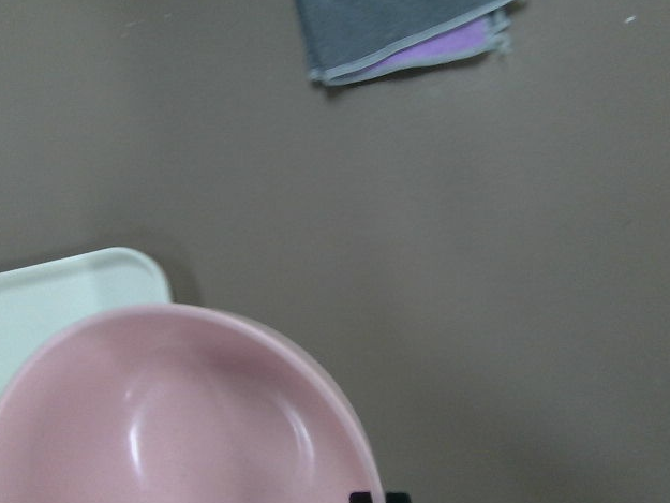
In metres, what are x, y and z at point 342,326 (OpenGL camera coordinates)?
(0.005, -0.048, -0.319)

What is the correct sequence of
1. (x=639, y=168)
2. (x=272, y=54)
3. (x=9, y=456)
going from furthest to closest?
(x=272, y=54) > (x=639, y=168) > (x=9, y=456)

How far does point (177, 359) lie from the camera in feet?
0.632

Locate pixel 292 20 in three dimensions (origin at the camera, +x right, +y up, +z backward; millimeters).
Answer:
(-28, 152, -326)

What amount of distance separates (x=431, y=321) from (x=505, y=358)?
0.049 metres

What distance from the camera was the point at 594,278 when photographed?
0.959 ft

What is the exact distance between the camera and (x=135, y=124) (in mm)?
345

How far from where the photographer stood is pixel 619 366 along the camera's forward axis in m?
0.290

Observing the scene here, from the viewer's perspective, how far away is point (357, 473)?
0.590ft

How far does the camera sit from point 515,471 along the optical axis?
30.0cm

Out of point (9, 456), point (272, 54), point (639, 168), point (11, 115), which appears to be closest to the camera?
point (9, 456)

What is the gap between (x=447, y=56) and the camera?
11.96 inches

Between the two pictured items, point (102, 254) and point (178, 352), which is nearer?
point (178, 352)

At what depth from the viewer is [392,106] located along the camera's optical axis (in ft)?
1.030

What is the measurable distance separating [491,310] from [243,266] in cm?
16.1

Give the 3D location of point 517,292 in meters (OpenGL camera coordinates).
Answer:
(0.110, -0.025, -0.300)

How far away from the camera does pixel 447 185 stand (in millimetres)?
308

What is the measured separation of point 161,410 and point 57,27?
1.007 ft

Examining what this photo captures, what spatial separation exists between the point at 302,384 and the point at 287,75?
21.4 cm

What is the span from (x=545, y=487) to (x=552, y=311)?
10.6cm

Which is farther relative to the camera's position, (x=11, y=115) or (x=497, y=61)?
(x=11, y=115)

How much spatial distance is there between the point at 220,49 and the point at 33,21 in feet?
0.485

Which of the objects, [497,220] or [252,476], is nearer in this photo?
[252,476]
